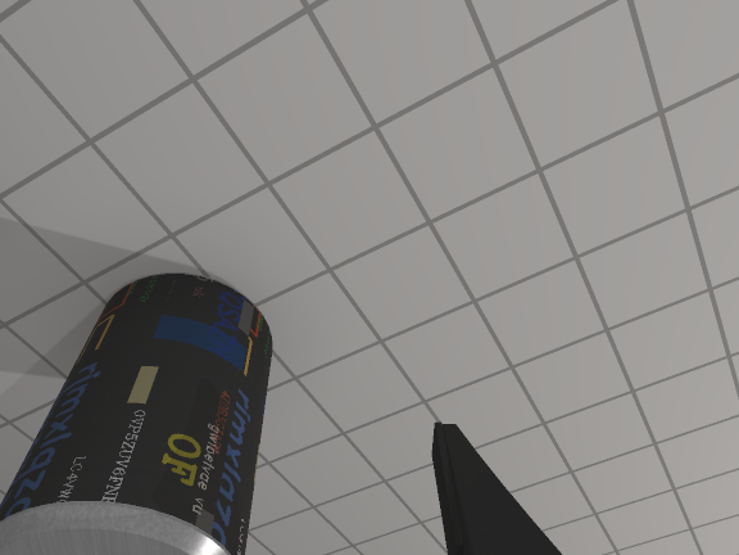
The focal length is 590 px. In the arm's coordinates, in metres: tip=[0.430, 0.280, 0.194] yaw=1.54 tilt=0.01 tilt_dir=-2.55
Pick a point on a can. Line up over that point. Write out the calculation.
Can: pixel (149, 431)
Going straight down, the gripper lands at: (273, 145)
Error right in the image ≈ -0.033 m
Error up in the image ≈ -0.054 m
Image right, in the arm's axes = (cos(yaw), sin(yaw)) = (cos(1.54), sin(1.54)) = (0.031, 1.000)
Image up, in the arm's axes = (-sin(yaw), cos(yaw)) = (-1.000, 0.031)
Move = error right * image right + error up * image up = -0.033 * (0.031, 1.000) + (-0.054) * (-1.000, 0.031) = (0.053, -0.035) m
Target = tip + move = (0.430, 0.280) + (0.053, -0.035) = (0.483, 0.245) m
Distance to move = sqrt(0.053^2 + (-0.035)^2) = 0.064 m
Lined up before moving (within 0.02 m)? 0.064 >= 0.02, so no
